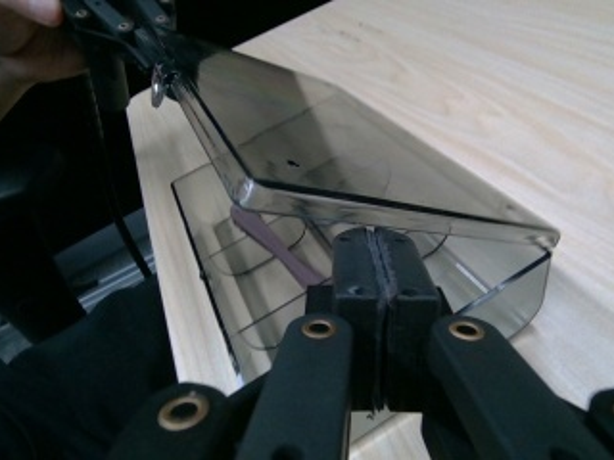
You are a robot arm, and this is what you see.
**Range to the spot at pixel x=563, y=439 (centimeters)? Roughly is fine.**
5cm

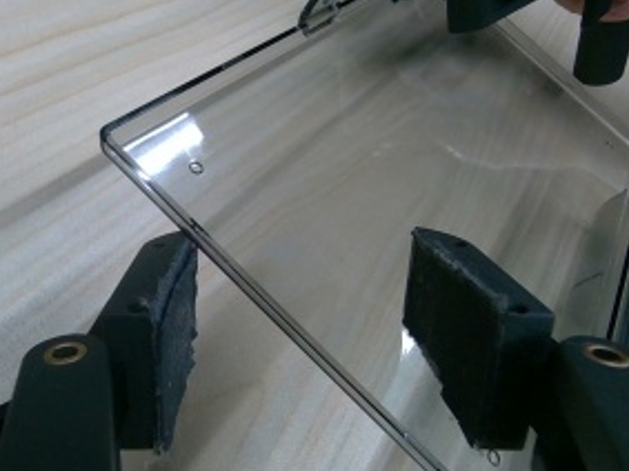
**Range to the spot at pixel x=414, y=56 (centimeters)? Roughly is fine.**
26cm

